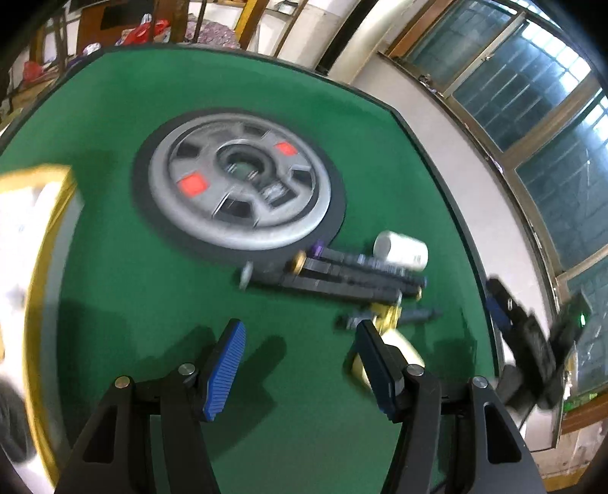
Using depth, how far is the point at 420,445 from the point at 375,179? 329 millimeters.
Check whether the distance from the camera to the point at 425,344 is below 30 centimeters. Yes.
